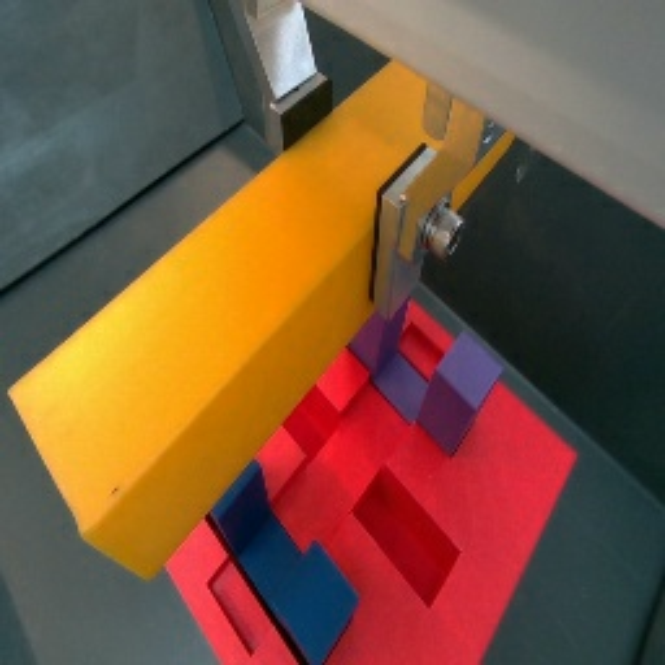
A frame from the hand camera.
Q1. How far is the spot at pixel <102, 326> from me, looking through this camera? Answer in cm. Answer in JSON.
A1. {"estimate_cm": 9.7}

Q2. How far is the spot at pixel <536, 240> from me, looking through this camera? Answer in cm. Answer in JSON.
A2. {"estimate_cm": 30.9}

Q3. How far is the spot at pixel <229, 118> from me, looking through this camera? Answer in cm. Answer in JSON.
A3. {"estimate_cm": 50.2}

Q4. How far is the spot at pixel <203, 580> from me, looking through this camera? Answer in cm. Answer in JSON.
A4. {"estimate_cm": 24.0}

